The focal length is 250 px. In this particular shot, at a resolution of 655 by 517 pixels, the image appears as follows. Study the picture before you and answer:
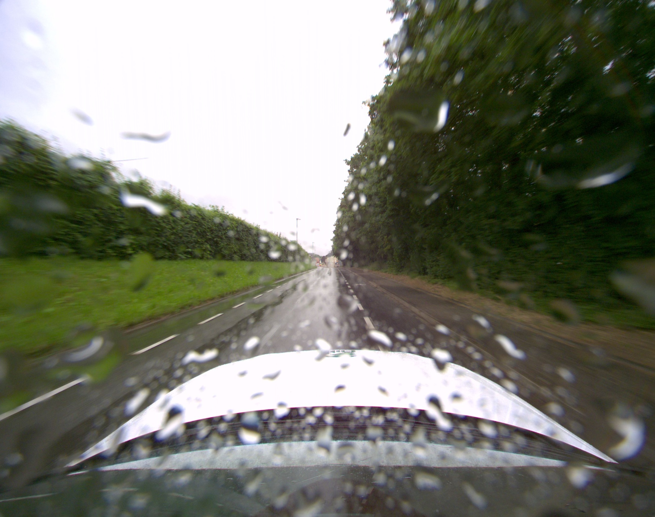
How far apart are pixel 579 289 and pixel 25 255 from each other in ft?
43.4

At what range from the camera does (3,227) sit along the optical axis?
5865 mm

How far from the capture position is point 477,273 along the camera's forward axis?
8.09 metres

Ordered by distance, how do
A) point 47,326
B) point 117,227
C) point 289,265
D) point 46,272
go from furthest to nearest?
point 289,265 > point 117,227 > point 46,272 > point 47,326

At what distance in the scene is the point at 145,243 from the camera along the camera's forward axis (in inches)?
396

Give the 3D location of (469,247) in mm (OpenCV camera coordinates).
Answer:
(4618, -337, 8241)

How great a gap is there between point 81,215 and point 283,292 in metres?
7.47

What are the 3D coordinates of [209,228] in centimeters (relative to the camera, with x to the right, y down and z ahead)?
(-789, -182, 1579)

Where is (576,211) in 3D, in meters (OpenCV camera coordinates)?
(4.78, -0.87, 4.80)

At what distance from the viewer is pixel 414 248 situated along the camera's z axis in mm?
14695

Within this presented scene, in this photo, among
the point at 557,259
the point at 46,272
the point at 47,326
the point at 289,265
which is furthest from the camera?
the point at 289,265

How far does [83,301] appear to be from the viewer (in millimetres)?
5659

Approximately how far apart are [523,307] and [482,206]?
2693 millimetres

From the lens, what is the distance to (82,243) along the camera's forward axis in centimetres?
775

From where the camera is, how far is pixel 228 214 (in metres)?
17.6

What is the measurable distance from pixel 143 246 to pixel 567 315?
13724mm

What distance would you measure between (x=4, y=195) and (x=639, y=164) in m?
12.7

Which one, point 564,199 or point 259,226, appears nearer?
point 564,199

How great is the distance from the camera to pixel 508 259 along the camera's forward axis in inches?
268

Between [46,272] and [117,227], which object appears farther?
[117,227]

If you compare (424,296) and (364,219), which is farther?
(364,219)

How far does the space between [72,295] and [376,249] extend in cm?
2223

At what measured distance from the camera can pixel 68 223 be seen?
7197mm
